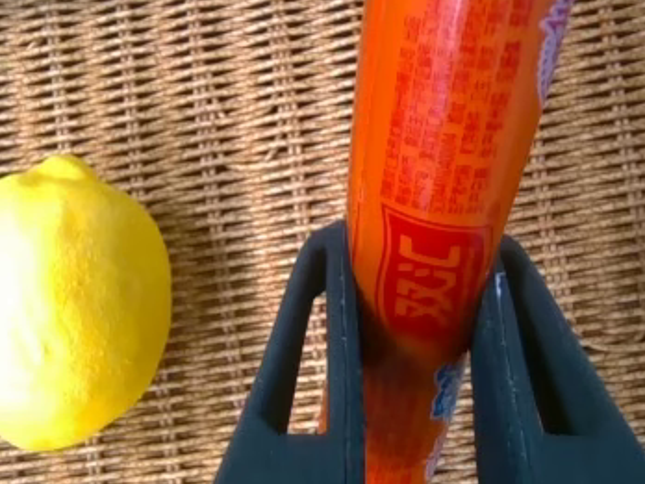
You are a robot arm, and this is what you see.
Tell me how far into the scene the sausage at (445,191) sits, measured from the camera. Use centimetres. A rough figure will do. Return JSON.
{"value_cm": 9}

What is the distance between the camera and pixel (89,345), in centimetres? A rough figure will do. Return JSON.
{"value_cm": 17}

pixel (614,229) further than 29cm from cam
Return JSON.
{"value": false}

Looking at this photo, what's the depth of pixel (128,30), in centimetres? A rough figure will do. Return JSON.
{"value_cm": 24}

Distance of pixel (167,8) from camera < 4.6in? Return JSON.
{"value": false}

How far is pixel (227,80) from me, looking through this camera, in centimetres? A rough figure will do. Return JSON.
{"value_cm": 23}

